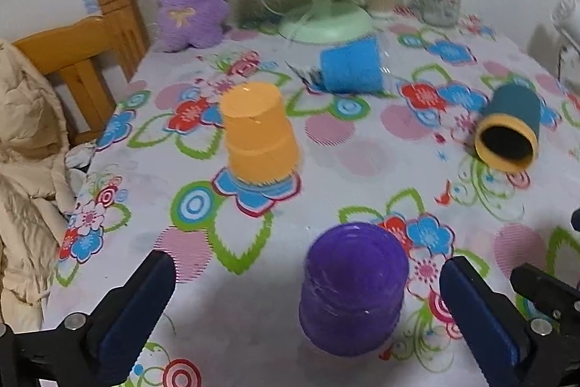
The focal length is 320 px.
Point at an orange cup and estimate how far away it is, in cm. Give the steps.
Location: (262, 144)
Edge pixels: (251, 82), (267, 183)
Apparent size = sqrt((267 - 251)^2 + (183 - 82)^2) = 102 px
True size ≈ 9.0 cm
Distance = focal length * true size / apparent size = 320 * 9.0 / 102 = 28.2 cm
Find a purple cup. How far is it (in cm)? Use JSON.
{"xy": [355, 265], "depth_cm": 15.2}
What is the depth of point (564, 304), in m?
0.11
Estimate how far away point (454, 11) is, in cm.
51.1
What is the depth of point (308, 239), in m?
0.26
